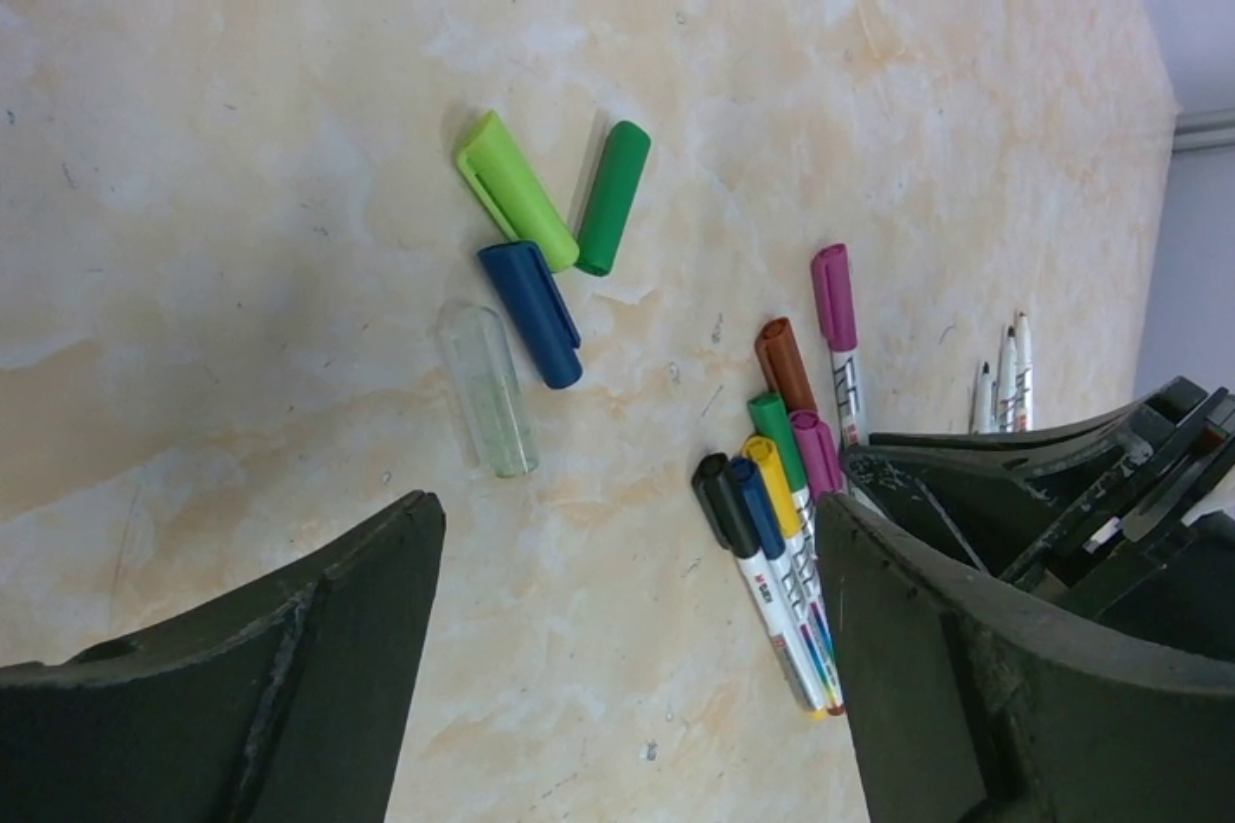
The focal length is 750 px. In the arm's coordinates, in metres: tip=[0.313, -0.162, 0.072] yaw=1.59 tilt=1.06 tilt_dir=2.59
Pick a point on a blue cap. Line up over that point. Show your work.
Blue cap: at (514, 263)
Going straight down, the gripper lands at: (469, 482)
Error right in the picture ~ 0.005 m
Error up in the picture ~ 0.055 m
Picture right, in the arm's axes = (cos(yaw), sin(yaw)) = (cos(1.59), sin(1.59)) = (-0.019, 1.000)
Picture up, in the arm's axes = (-sin(yaw), cos(yaw)) = (-1.000, -0.019)
Move = error right * picture right + error up * picture up = 0.005 * (-0.019, 1.000) + 0.055 * (-1.000, -0.019) = (-0.055, 0.004) m
New position = tip + move = (0.313, -0.162) + (-0.055, 0.004) = (0.258, -0.158) m
Length of the move = sqrt((-0.055)**2 + 0.004**2) = 0.055 m
Lined up before moving (within 0.02 m)? 0.055 >= 0.02, so no
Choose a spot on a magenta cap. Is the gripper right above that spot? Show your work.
Magenta cap: at (831, 263)
Going straight down, the gripper lands at: (469, 482)
Error right in the picture ~ 0.157 m
Error up in the picture ~ 0.072 m
Picture right, in the arm's axes = (cos(yaw), sin(yaw)) = (cos(1.59), sin(1.59)) = (-0.019, 1.000)
Picture up, in the arm's axes = (-sin(yaw), cos(yaw)) = (-1.000, -0.019)
Move = error right * picture right + error up * picture up = 0.157 * (-0.019, 1.000) + 0.072 * (-1.000, -0.019) = (-0.075, 0.156) m
New position = tip + move = (0.313, -0.162) + (-0.075, 0.156) = (0.238, -0.006) m
Length of the move = sqrt((-0.075)**2 + 0.156**2) = 0.173 m
Lined up (within 0.02 m)? 0.173 >= 0.02, so no
